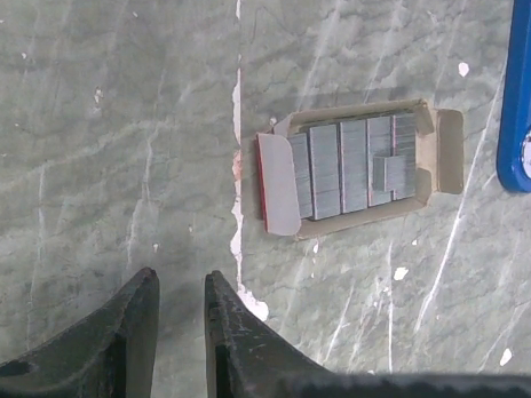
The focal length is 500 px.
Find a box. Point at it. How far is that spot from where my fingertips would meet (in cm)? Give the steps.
Where the fingertips would meet: pixel (179, 279), depth ~ 14.9 cm
Box: pixel (438, 154), depth ~ 20.3 cm
Ahead = object depth - fingertip depth = 20.3 - 14.9 = 5.4 cm
Right of the fingertips ~ 10.5 cm
Down from the fingertips ~ -4.5 cm
Distance = sqrt(ahead**2 + right**2 + down**2) = sqrt(5.4**2 + 10.5**2 + (-4.5)**2) = 12.6 cm
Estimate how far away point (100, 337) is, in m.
0.091
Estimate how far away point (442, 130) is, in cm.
20.1
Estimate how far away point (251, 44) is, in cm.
16.7
